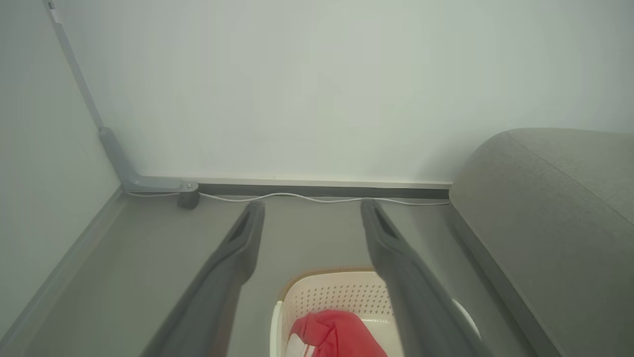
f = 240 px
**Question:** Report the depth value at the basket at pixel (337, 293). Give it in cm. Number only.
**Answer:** 47.4

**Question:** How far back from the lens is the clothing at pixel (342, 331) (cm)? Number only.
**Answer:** 43.8

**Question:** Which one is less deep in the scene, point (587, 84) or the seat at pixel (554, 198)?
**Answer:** seat at pixel (554, 198)

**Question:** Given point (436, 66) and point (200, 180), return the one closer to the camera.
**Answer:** point (436, 66)

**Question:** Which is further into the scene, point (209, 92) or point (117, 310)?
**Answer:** point (209, 92)

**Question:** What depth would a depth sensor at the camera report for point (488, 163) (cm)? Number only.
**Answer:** 57.4

